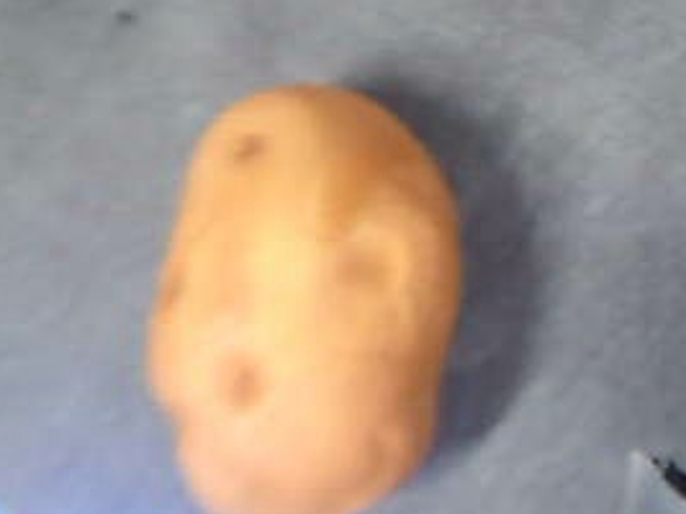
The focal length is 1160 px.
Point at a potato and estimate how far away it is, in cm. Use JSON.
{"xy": [312, 276], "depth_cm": 22.1}
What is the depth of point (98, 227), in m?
0.299
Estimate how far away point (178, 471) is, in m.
0.287
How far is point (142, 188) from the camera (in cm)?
29.6
